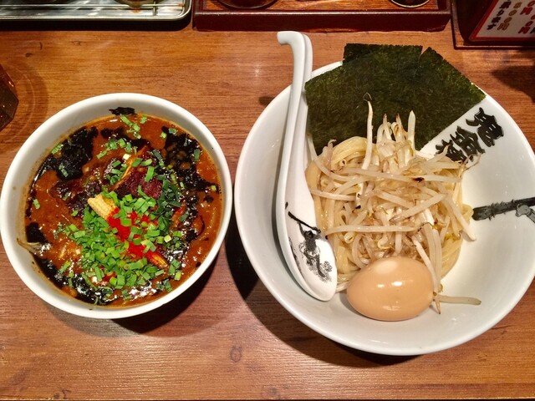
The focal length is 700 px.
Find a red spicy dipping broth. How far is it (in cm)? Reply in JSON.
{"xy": [123, 210], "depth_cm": 44.7}
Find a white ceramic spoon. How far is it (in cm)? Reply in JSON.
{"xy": [295, 189], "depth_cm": 45.4}
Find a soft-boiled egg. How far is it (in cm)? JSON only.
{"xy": [391, 289], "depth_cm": 42.3}
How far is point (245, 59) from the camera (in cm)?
54.0
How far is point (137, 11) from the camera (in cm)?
53.8
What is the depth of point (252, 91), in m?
0.531
